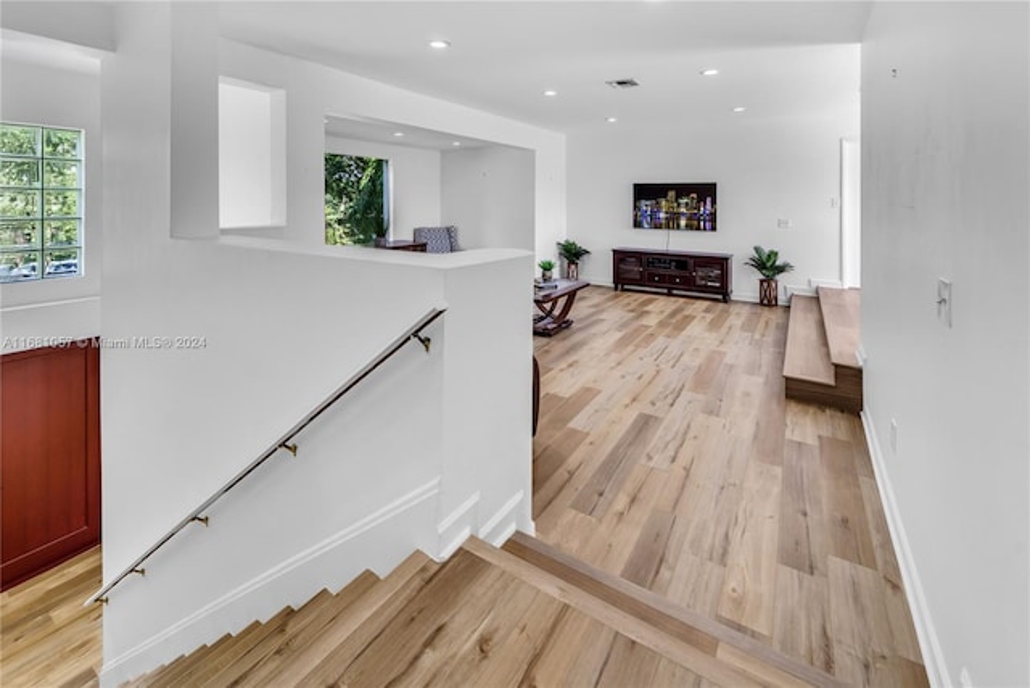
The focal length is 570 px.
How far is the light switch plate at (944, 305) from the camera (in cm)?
173.8
